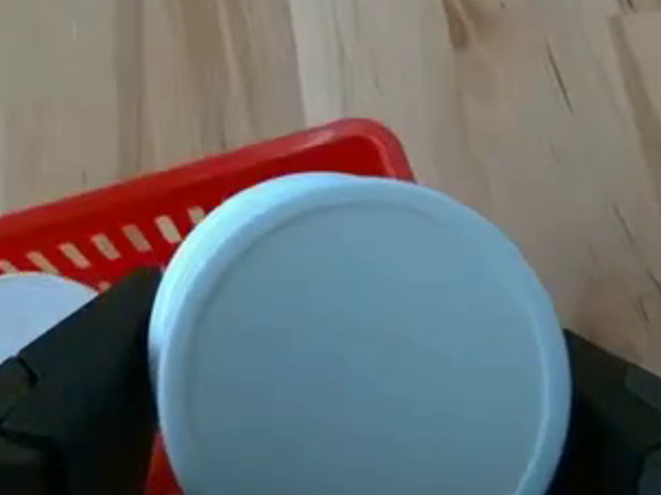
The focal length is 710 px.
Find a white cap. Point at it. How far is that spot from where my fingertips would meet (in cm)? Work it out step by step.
Where the fingertips would meet: pixel (309, 310), depth ≈ 11.0 cm
White cap: pixel (362, 364), depth ≈ 6.3 cm
Ahead = object depth − fingertip depth = 6.3 − 11.0 = -4.7 cm
Right of the fingertips ≈ 0.0 cm
Down from the fingertips ≈ -0.3 cm
Straight-line distance = √(ahead² + right² + down²) = √((-4.7)² + 0.0² + (-0.3)²) = 4.7 cm
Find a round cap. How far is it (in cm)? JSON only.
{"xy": [3, 312], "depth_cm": 12.2}
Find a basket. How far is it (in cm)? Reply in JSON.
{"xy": [103, 233], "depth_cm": 13.6}
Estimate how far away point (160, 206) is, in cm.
13.5
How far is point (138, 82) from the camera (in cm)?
21.0
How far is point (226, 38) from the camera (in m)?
0.211
